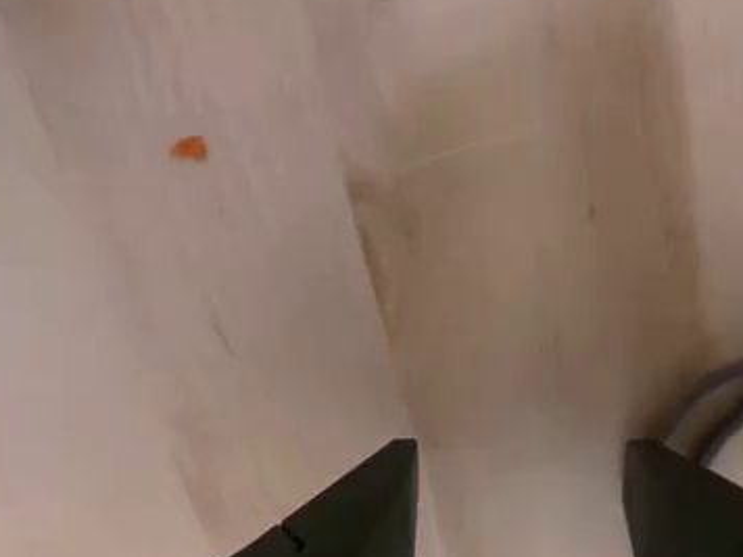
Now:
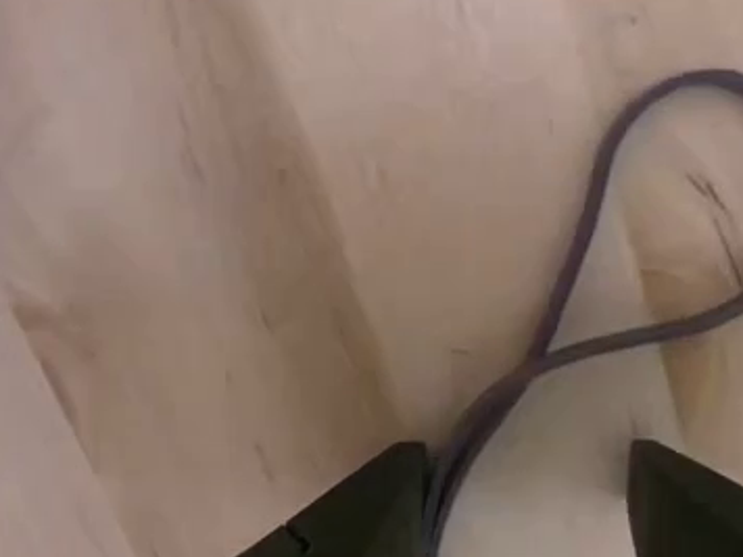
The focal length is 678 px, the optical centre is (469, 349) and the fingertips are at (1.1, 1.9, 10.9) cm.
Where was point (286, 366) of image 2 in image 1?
[603, 259]
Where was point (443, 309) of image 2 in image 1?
out of view
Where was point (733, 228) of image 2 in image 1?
out of view
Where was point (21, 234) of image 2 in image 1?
[366, 101]
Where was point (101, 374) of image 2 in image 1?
[416, 249]
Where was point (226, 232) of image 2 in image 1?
[570, 113]
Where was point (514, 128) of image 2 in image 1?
out of view
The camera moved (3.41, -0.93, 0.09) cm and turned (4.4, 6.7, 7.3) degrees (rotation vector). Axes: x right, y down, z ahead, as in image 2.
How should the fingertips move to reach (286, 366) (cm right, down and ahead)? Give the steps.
Same point in image 1: (603, 259)
Lens distortion: small
Without the rotation = (603, 259) rotated by (-4.4, -6.7, -7.3) degrees = (513, 302)
Disparity in x = 513 - 286 = 227 px
Pixels from centre = 513 - 469 = 44 px
Depth = (focal length × move right - pixels from centre × move ahead) / disparity = (678 × 3.41 - 44 × 0.09) / 227 = (2311.98 - 3.96) / 227 = 2308.02 / 227 = 10.2 cm
Right of the camera = (x - centre x) × depth / focal length = (286 - 469) × 10.2 / 678 = -2.8 cm
Down from the camera = (y - centre y) × depth / focal length = (366 - 349) × 10.2 / 678 = 0.3 cm
Offset = (right, down, depth) - fingertips = (-2.8, 0.3, 10.2) - (1.1, 1.9, 10.9) = (-3.9, -1.6, -0.7) cm
Between the fingers? maybe
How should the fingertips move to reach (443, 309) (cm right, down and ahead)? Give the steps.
Same point in image 1: out of view, so can't triangulate
Estimated depth ≈ 10.0 cm
Right of the camera = (x - centre x) × depth / focal length = (443 - 469) × 10.0 / 678 = -0.4 cm
Down from the camera = (y - centre y) × depth / focal length = (309 - 349) × 10.0 / 678 = -0.6 cm
Offset = (right, down, depth) - fingertips = (-0.4, -0.6, 10.0) - (1.1, 1.9, 10.9) = (-1.5, -2.5, -0.9) cm
Between the fingers? no
